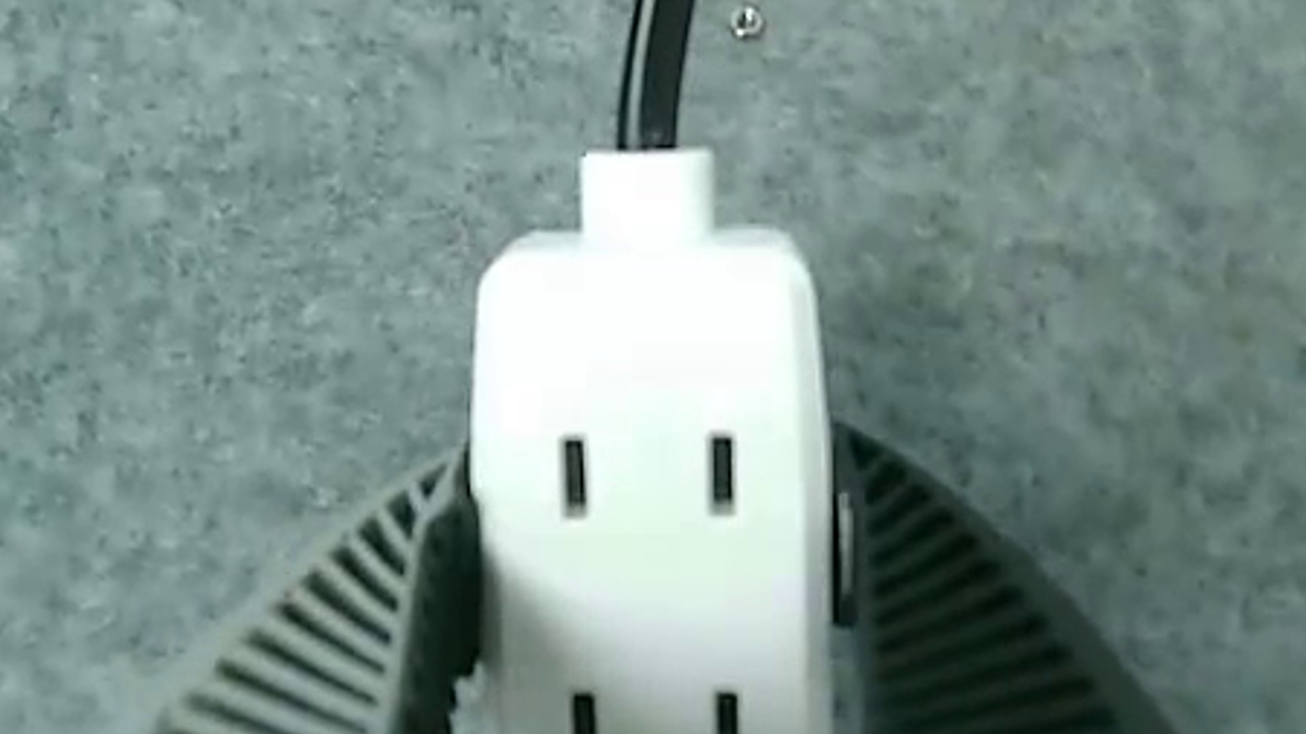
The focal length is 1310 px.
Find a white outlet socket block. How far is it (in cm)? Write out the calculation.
Position in the image: (642, 398)
Edge pixels: (471, 484), (831, 484)
Span in pixels = 831 - 471 = 360 px
True span: about 3.0 cm
Depth = focal length * true span / span in pixels = 1310 * 3.0 / 360 = 10.9 cm
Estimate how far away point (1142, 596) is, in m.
0.18
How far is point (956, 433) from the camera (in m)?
0.19
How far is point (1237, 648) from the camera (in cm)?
18.3
